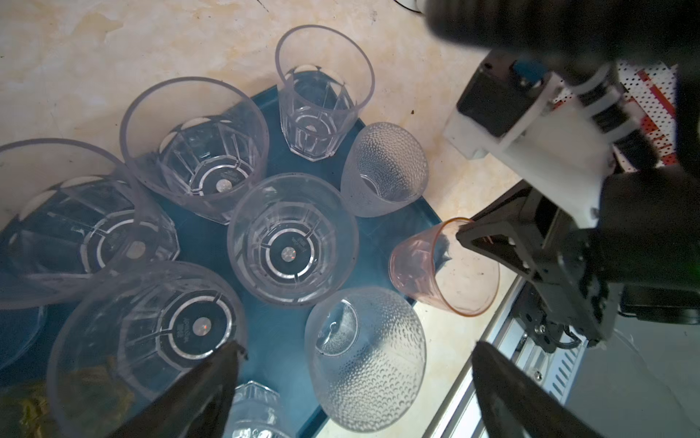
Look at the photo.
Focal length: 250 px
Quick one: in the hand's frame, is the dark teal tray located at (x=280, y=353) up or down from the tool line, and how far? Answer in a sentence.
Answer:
The gripper should go 11.7 cm down.
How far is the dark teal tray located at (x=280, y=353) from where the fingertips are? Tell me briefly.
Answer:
15.9 cm, roughly.
